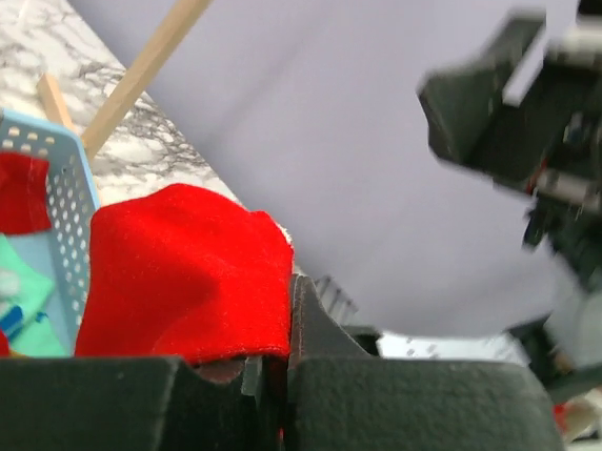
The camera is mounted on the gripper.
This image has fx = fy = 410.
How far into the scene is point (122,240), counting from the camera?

Roughly 0.108m.

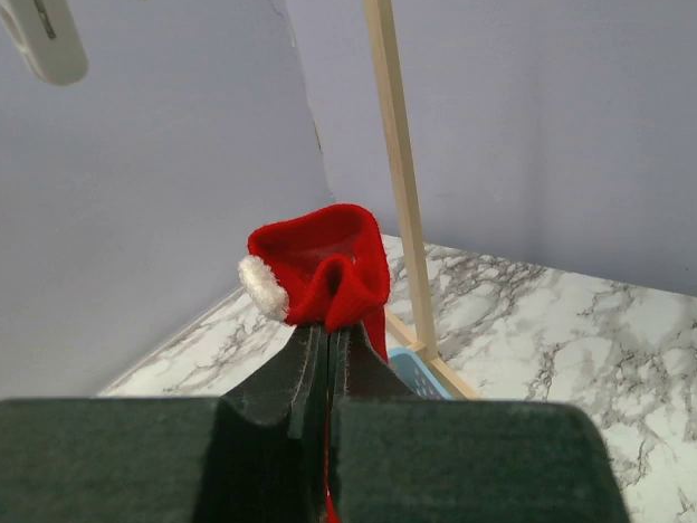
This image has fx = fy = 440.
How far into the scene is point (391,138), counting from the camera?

Roughly 0.400m.

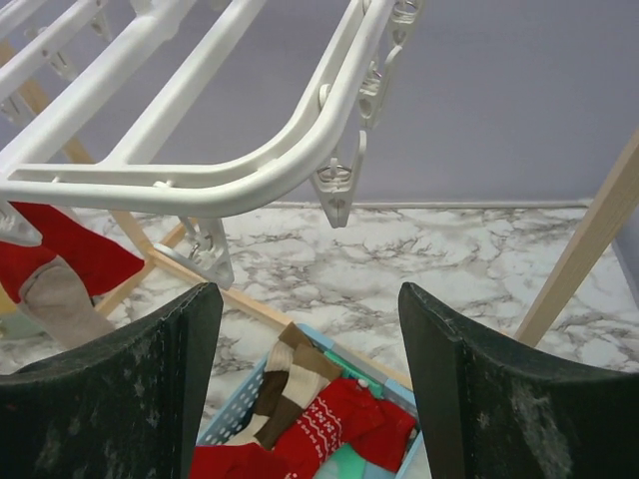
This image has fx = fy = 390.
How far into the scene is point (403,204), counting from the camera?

Roughly 0.753m.

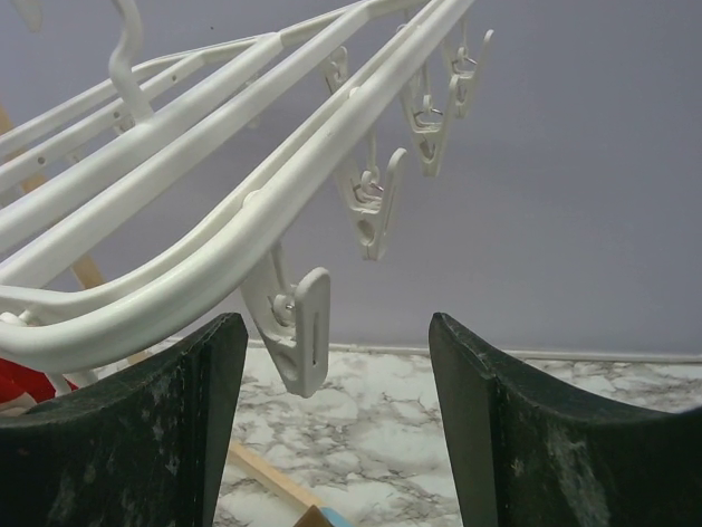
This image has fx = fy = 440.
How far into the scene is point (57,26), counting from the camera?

Roughly 0.520m.

